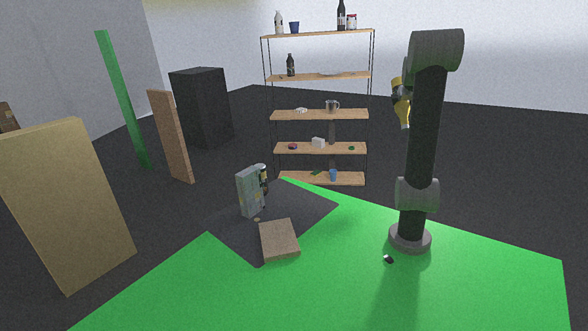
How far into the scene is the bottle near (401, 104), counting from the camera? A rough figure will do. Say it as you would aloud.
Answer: One thousand one hundred forty-seven millimetres
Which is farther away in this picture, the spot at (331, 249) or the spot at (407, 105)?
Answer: The spot at (407, 105)
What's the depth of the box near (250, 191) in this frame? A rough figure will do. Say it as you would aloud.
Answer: One thousand twenty-six millimetres
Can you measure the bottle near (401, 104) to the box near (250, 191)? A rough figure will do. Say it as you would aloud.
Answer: Six hundred ninety millimetres
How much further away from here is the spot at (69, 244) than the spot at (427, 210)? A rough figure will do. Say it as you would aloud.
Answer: Eight hundred twenty-nine millimetres
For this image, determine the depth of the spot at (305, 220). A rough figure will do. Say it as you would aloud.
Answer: One thousand thirty-two millimetres
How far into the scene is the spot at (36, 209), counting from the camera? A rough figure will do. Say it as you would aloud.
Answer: One thousand four hundred sixty-two millimetres
